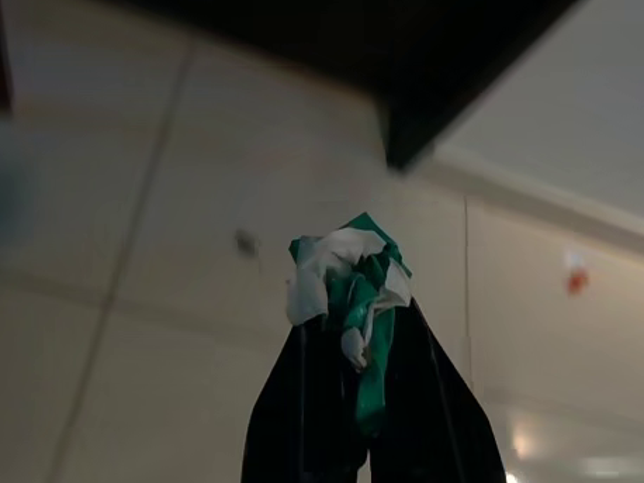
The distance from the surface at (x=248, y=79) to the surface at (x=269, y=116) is nine centimetres.
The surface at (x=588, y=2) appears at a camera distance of eighty-four centimetres.
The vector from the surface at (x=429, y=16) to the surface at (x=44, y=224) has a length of seventy-four centimetres.
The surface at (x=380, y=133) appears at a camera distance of one hundred fifteen centimetres.
